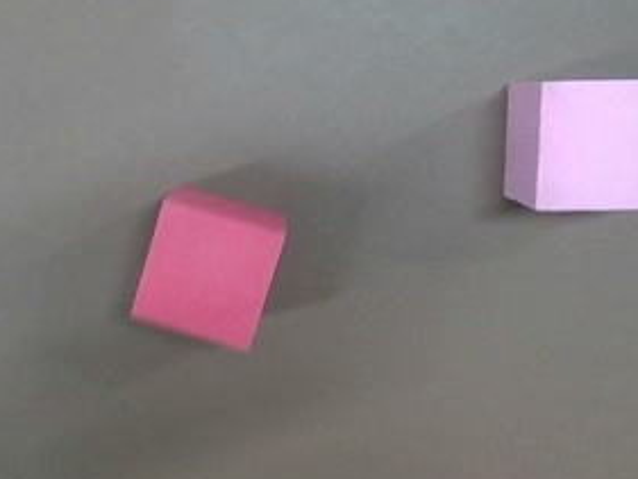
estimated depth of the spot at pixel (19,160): 17.9 in
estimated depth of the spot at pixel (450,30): 17.9 in
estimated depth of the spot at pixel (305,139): 18.2 in
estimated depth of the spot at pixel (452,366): 19.1 in
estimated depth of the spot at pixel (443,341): 19.0 in
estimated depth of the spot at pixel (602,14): 18.0 in
